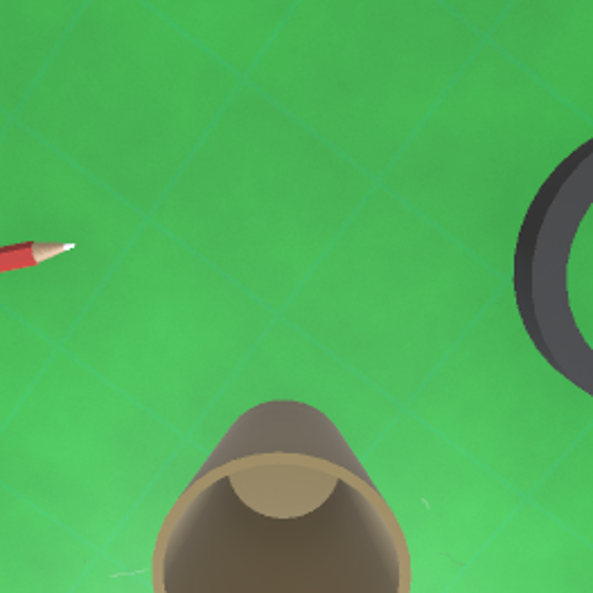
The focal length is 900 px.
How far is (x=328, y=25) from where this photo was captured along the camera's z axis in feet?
1.009

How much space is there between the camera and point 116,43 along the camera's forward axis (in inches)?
12.10

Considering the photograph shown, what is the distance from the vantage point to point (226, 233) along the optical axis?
12.40 inches

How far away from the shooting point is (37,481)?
32.5cm

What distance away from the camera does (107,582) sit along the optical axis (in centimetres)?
33.0

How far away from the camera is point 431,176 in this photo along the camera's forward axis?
0.313m

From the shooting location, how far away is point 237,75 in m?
0.309

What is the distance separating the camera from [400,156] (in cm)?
31.3
